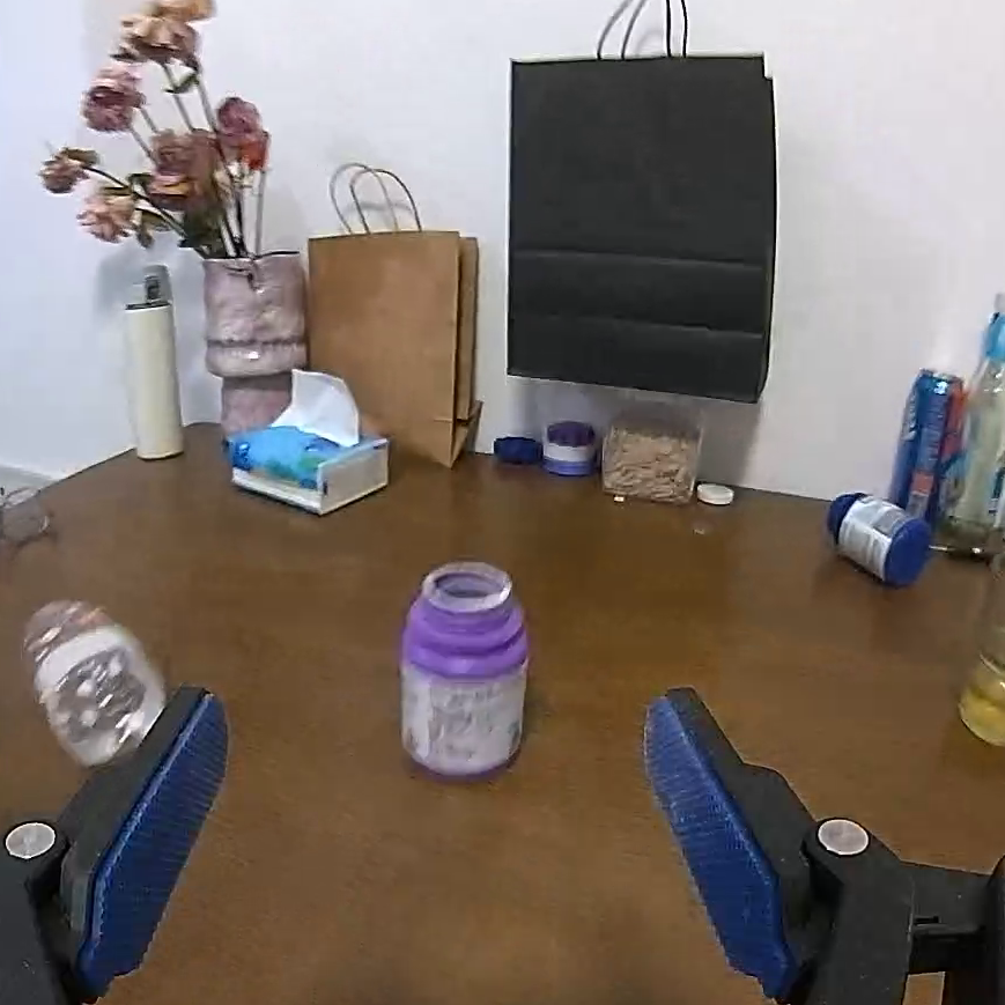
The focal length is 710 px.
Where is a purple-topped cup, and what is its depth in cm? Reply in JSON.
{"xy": [463, 675], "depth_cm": 32.5}
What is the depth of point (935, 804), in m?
0.298
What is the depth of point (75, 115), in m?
0.941
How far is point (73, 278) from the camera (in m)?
1.053
